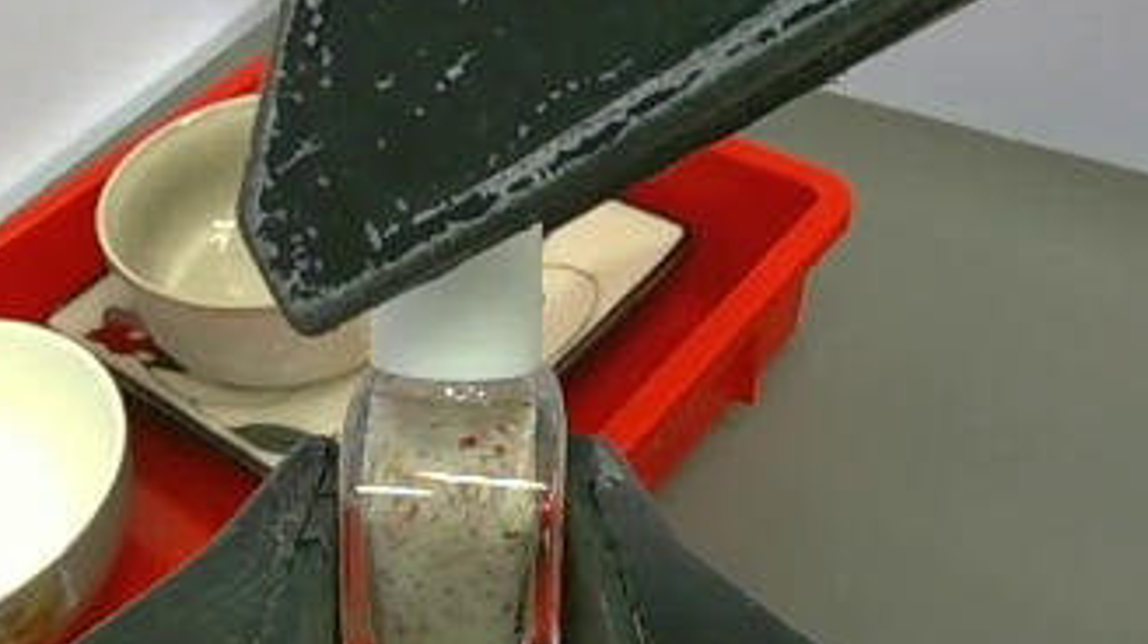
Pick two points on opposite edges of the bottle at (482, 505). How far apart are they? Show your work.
Physical size ≈ 1.9 cm
Edge pixels: (341, 505), (561, 505)
Size in the image = 561 - 341 = 220 px
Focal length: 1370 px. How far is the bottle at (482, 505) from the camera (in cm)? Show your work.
Distance from the camera = focal length · physical size / size in the image = 1370 · 1.9 / 220 = 11.8 cm
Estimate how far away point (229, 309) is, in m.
0.520
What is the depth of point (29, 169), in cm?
78.6
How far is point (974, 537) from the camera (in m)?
0.516
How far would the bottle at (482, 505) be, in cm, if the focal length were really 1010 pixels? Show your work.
Distance from the camera = focal length · physical size / size in the image = 1010 · 1.9 / 220 = 8.7 cm
